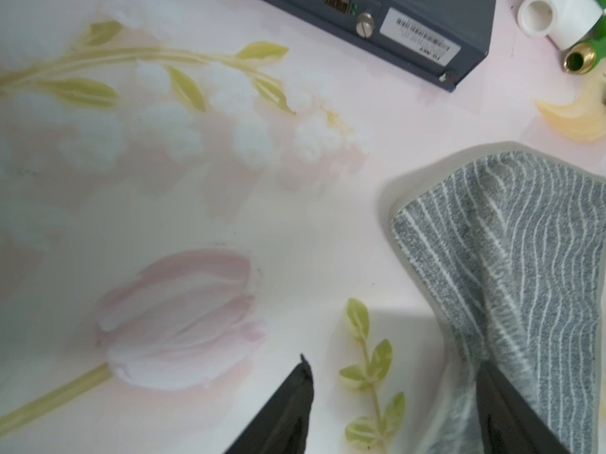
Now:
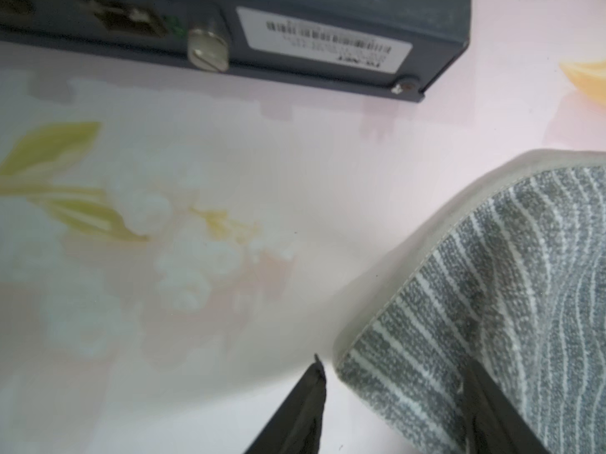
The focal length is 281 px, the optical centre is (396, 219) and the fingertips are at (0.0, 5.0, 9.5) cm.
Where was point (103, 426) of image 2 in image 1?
[244, 211]
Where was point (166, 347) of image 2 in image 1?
[289, 178]
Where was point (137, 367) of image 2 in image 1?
[271, 183]
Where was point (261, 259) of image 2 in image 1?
[351, 148]
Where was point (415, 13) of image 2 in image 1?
[466, 32]
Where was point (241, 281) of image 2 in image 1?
[338, 156]
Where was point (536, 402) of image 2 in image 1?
[503, 298]
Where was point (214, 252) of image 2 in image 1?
[327, 134]
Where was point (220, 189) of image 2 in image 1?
[339, 102]
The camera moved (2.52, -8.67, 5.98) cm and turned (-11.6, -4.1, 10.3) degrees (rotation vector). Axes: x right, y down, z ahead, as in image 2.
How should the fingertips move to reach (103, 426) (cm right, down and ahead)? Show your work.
Match in image 1: (244, 211)
Lens distortion: small
Without the rotation = (244, 211) rotated by (11.6, 4.1, -10.3) degrees = (263, 180)
Parallax in y = 180 - 426 = -246 px
Pixels from centre = 180 - 219 = -39 px
Depth = (focal length * move down - pixels from centre * move ahead) / parallax = (281 * (-8.67) - (-39) * 5.98) / (-246) = (-2436.27 - (-233.22)) / (-246) = -2203.05 / (-246) = 9.0 cm
Right of the camera ≈ -9.4 cm
Down from the camera ≈ 6.2 cm
From the fingertips = (right, down, depth) - fingertips = (-9.4, 6.2, 9.0) - (0.0, 5.0, 9.5) = (-9.4, 1.2, -0.5) cm
Between the fingers? no
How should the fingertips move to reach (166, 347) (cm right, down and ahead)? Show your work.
Match in image 1: (289, 178)
Lens distortion: small
Without the rotation = (289, 178) rotated by (11.6, 4.1, -10.3) degrees = (296, 138)
Parallax in y = 138 - 347 = -209 px
Pixels from centre = 138 - 219 = -81 px
Depth = (focal length * move down - pixels from centre * move ahead) / parallax = (281 * (-8.67) - (-81) * 5.98) / (-209) = (-2436.27 - (-484.38)) / (-209) = -1951.89 / (-209) = 9.3 cm
Right of the camera ≈ -7.6 cm
Down from the camera ≈ 4.0 cm
From the fingertips = (right, down, depth) - fingertips = (-7.6, 4.0, 9.3) - (0.0, 5.0, 9.5) = (-7.6, -1.0, -0.2) cm
Between the fingers? no
